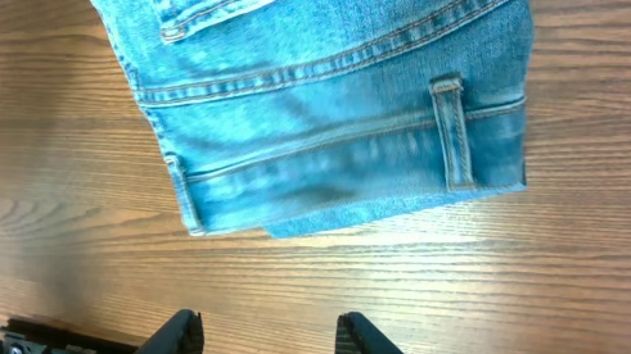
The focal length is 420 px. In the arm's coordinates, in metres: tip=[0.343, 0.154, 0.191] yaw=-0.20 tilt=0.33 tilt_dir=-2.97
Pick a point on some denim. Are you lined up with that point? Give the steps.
Denim: pixel (324, 64)
Where the gripper would land: (366, 81)
Offset right in the image ≈ -0.026 m
Offset up in the image ≈ 0.008 m
Image right, in the arm's axes = (cos(yaw), sin(yaw)) = (cos(-0.20), sin(-0.20)) = (0.980, -0.199)
Image up, in the arm's axes = (-sin(yaw), cos(yaw)) = (0.199, 0.980)
Move = offset right × image right + offset up × image up = -0.026 × (0.980, -0.199) + 0.008 × (0.199, 0.980) = (-0.024, 0.013) m
New position = tip + move = (0.343, 0.154) + (-0.024, 0.013) = (0.319, 0.167) m
Distance to move = √((-0.024)² + 0.013²) = 0.027 m
Lined up (within 0.02 m)? 0.027 ≥ 0.02, so no
